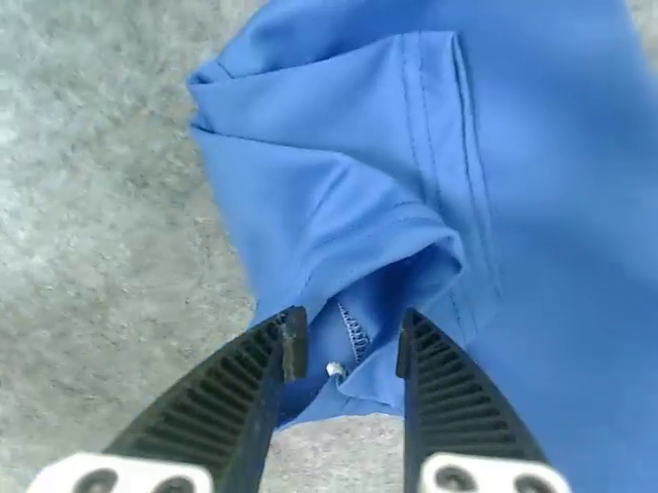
What's the camera depth reading for point (157, 149)?
a. 4 cm
b. 16 cm
c. 8 cm
Answer: b
What's the camera depth reading for point (120, 242)?
a. 4 cm
b. 18 cm
c. 8 cm
d. 2 cm
Answer: b
How far away from the viewer does point (57, 160) sit?
a. 16 cm
b. 11 cm
c. 24 cm
d. 34 cm
Answer: a
How far away from the viewer does point (332, 215) sit?
a. 38 cm
b. 24 cm
c. 15 cm
Answer: c
